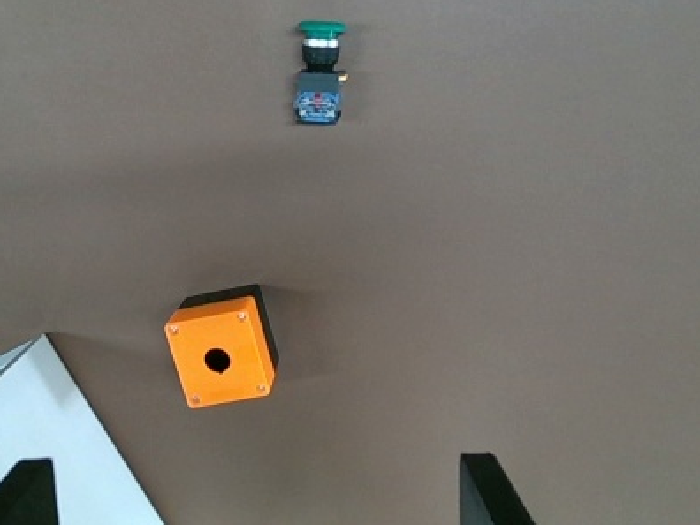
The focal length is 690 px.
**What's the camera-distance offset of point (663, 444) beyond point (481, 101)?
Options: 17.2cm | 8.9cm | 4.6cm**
8.9cm

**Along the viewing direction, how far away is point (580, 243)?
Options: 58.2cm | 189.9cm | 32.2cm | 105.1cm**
58.2cm

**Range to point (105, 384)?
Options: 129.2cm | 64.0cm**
64.0cm

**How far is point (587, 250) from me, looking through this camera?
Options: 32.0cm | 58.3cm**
58.3cm

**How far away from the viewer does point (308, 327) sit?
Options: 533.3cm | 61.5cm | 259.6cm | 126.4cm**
61.5cm

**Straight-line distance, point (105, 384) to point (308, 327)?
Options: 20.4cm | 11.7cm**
20.4cm

